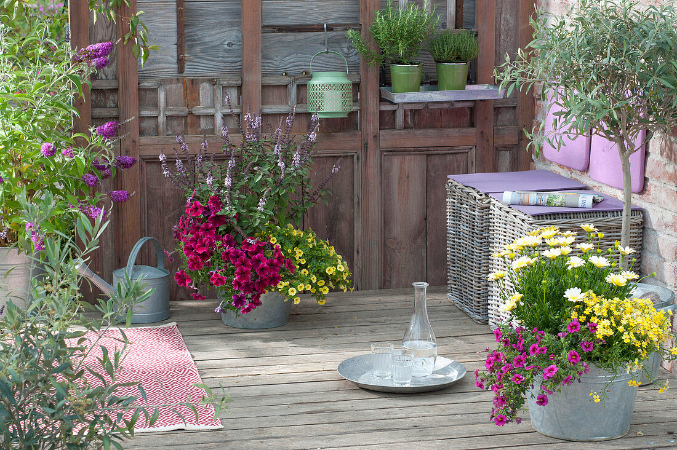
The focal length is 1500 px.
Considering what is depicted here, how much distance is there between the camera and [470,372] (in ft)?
18.5

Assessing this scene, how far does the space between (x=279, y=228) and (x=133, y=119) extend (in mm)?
991

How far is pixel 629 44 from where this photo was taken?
16.0 ft

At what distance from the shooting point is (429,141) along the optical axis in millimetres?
7604

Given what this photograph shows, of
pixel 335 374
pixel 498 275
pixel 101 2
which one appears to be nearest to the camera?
pixel 498 275

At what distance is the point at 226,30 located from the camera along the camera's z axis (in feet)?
23.6

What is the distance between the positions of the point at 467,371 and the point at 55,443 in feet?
9.17

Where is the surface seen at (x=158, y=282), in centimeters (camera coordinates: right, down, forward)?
(-79, 25, 663)

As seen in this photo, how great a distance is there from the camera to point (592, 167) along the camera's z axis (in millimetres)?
6525

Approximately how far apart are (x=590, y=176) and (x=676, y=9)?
143cm

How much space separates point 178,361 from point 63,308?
279cm

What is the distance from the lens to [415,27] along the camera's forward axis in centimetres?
700

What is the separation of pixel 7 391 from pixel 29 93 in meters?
3.16

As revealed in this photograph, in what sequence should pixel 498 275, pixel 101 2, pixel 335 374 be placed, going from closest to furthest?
pixel 498 275
pixel 335 374
pixel 101 2

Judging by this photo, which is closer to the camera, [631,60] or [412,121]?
[631,60]

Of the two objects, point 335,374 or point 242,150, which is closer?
point 335,374

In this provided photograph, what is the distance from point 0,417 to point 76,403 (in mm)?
272

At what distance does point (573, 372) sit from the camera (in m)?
4.20

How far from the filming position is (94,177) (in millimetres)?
6109

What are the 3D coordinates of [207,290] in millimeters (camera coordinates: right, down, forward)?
(-660, 329, 7553)

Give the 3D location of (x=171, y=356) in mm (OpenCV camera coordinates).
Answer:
(-655, 515, 5898)

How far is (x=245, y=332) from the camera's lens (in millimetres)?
6543
